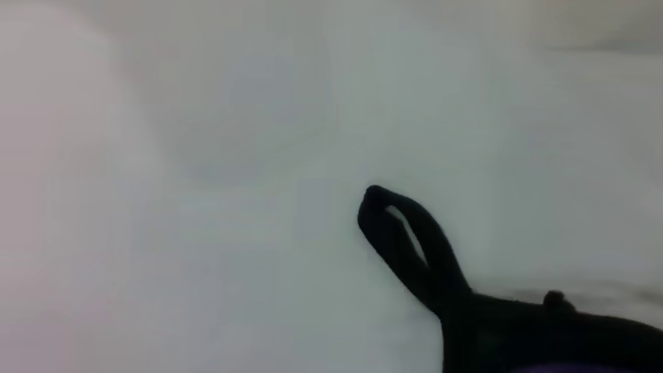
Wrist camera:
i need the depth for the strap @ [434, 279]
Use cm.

26.7 centimeters

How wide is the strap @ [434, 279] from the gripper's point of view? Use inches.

1.0 inches

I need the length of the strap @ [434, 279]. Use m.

0.054 meters

